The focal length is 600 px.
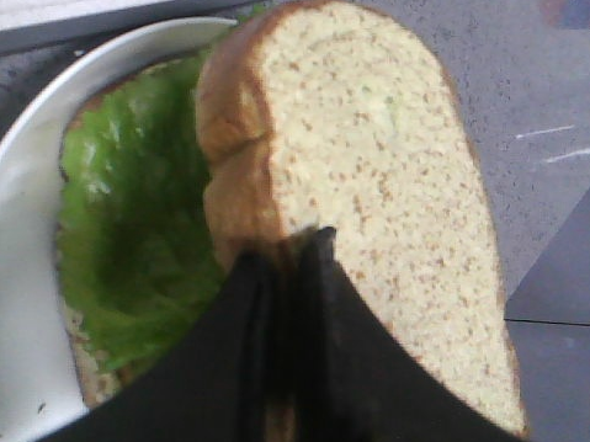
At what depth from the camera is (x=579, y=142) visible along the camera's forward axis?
0.473 m

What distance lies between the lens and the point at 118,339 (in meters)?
0.144

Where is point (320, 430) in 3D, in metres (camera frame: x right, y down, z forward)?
(0.003, 0.027, 0.082)

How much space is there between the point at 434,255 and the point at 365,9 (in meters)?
0.070

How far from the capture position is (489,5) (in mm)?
374

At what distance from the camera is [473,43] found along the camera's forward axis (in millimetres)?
353

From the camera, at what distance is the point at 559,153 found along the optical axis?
1.444 feet

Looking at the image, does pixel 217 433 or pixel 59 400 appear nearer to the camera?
pixel 217 433

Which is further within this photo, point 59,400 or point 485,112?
point 485,112

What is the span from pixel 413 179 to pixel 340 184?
3.1 centimetres

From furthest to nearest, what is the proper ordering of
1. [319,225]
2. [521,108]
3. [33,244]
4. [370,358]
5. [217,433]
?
[521,108] > [33,244] > [319,225] > [370,358] > [217,433]

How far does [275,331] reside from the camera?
116 mm

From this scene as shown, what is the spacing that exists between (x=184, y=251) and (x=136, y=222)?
0.046 feet

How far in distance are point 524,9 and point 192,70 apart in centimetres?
32.7

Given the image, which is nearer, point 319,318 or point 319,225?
point 319,318

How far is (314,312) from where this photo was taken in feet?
0.337

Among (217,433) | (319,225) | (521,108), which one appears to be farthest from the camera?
(521,108)

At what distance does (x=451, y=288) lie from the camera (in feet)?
0.575

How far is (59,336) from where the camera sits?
160 mm

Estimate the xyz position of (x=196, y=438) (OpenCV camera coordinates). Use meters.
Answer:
(-0.010, 0.022, 0.063)

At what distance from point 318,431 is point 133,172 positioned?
0.300ft

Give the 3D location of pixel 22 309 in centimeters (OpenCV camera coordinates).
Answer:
(-6.8, 2.2, 15.4)
